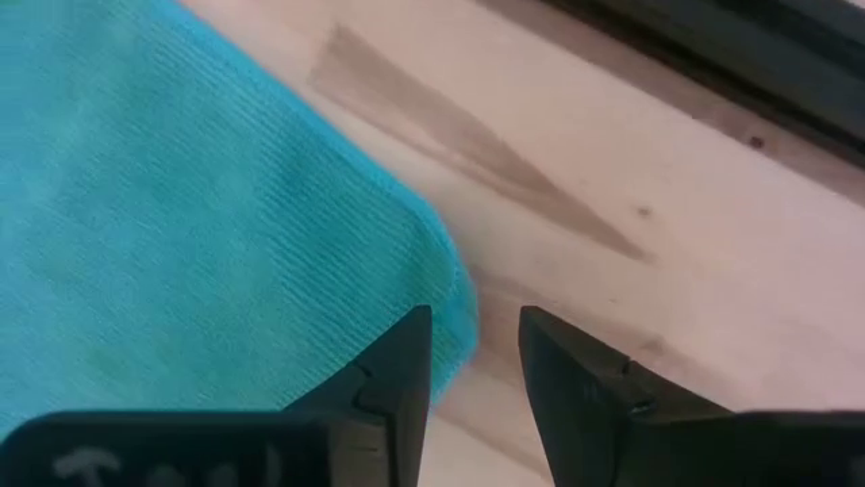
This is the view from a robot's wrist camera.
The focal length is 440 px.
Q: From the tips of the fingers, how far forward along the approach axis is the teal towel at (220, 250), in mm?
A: Approximately 22 mm.
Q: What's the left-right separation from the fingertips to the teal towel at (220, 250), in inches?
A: Left by 2.9 in.
